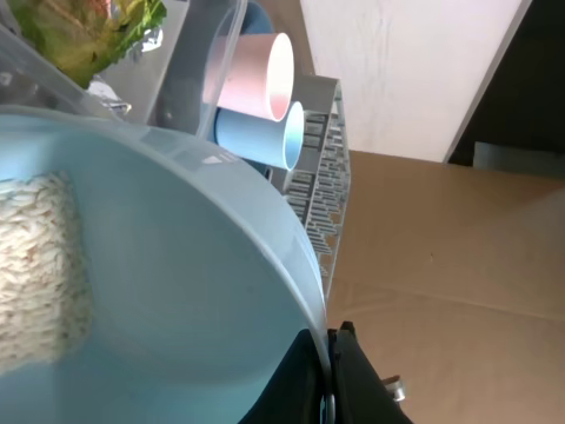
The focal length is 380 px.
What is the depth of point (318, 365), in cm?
7.7
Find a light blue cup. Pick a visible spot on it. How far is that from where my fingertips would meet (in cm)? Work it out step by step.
Where the fingertips would meet: at (316, 348), depth ≈ 9.5 cm
Light blue cup: at (264, 140), depth ≈ 40.1 cm
Ahead = object depth - fingertip depth = 40.1 - 9.5 = 30.6 cm
Right of the fingertips ≈ -5.8 cm
Down from the fingertips ≈ -10.9 cm
Distance = √(ahead² + right² + down²) = √(30.6² + (-5.8)² + (-10.9)²) = 33.0 cm
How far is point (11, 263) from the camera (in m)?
0.125
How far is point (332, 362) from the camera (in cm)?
7.7
